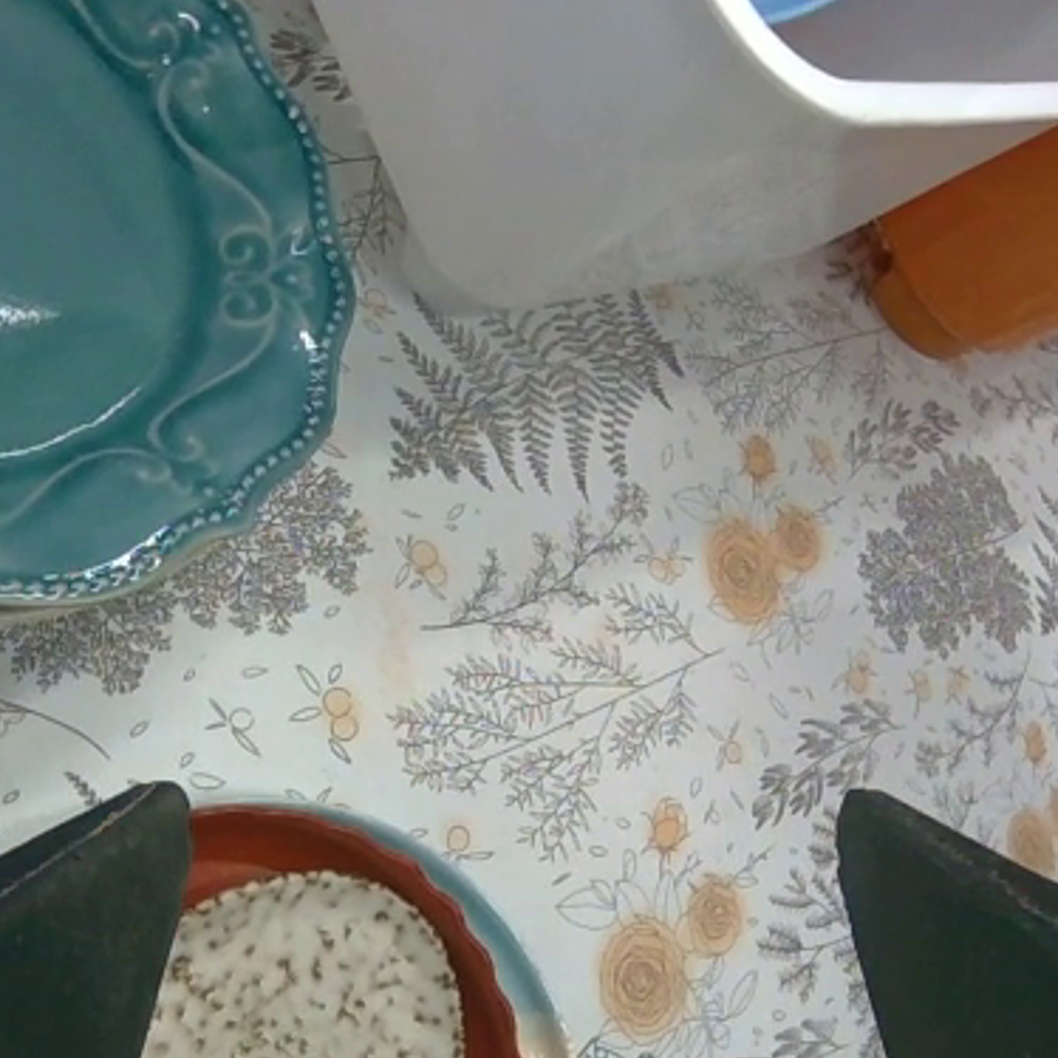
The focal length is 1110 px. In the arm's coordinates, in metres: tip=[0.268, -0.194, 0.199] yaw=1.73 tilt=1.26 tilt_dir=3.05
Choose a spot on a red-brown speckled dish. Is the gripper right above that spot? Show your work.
Red-brown speckled dish: at (244, 844)
Going straight down, the gripper lands at: (104, 910)
Error right in the picture ≈ 0.029 m
Error up in the picture ≈ 0.017 m
Picture right, in the arm's axes = (cos(yaw), sin(yaw)) = (cos(1.73), sin(1.73)) = (-0.159, 0.987)
Picture up, in the arm's axes = (-sin(yaw), cos(yaw)) = (-0.987, -0.159)
Move = error right * picture right + error up * picture up = 0.029 * (-0.159, 0.987) + 0.017 * (-0.987, -0.159) = (-0.021, 0.026) m
Target = tip + move = (0.268, -0.194) + (-0.021, 0.026) = (0.247, -0.168) m
Length of the move = sqrt((-0.021)^2 + 0.026^2) = 0.033 m
Lined up (within 0.02 m)? 0.033 >= 0.02, so no
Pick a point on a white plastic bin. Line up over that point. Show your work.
White plastic bin: at (584, 142)
Going straight down, the gripper lands at: (104, 910)
Error right in the picture ≈ 0.068 m
Error up in the picture ≈ 0.196 m
Picture right, in the arm's axes = (cos(yaw), sin(yaw)) = (cos(1.73), sin(1.73)) = (-0.159, 0.987)
Picture up, in the arm's axes = (-sin(yaw), cos(yaw)) = (-0.987, -0.159)
Move = error right * picture right + error up * picture up = 0.068 * (-0.159, 0.987) + 0.196 * (-0.987, -0.159) = (-0.204, 0.036) m
Target = tip + move = (0.268, -0.194) + (-0.204, 0.036) = (0.064, -0.158) m
Length of the move = sqrt((-0.204)^2 + 0.036^2) = 0.207 m
Lined up before moving (within 0.02 m)? 0.207 >= 0.02, so no
